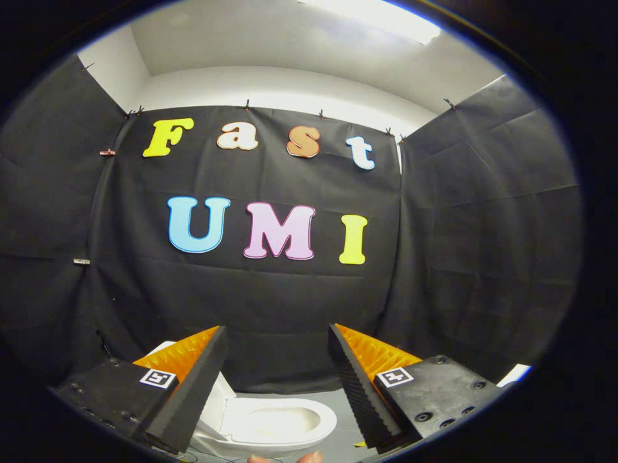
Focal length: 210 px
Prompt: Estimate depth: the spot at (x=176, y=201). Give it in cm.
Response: 88.8 cm.

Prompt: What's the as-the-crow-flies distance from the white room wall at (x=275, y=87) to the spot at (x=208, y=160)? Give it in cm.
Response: 93.5 cm.

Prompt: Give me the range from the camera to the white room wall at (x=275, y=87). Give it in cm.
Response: 124.1 cm.

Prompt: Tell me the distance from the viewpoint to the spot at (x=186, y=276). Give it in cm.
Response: 84.0 cm.

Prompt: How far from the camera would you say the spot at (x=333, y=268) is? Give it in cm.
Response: 107.9 cm.

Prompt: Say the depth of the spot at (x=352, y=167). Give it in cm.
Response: 125.2 cm.

